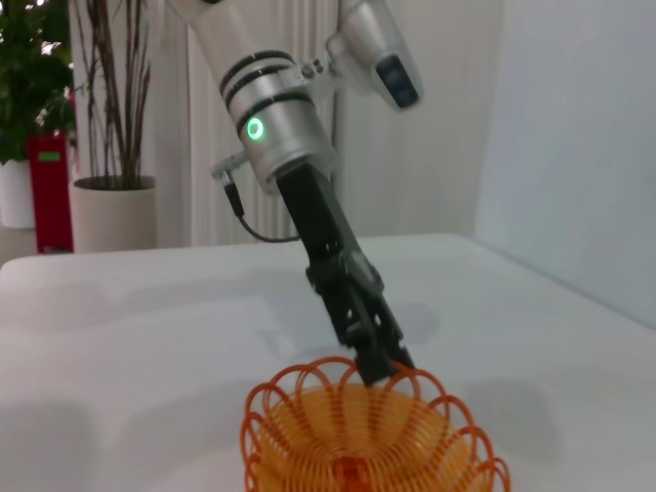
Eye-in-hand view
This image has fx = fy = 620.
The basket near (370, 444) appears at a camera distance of 0.37 metres.
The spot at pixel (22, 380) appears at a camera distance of 0.45 metres.
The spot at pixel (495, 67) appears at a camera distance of 0.83 metres.
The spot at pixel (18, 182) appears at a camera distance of 2.78 metres.
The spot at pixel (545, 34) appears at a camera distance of 0.73 metres.
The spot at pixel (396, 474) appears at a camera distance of 0.34 metres.
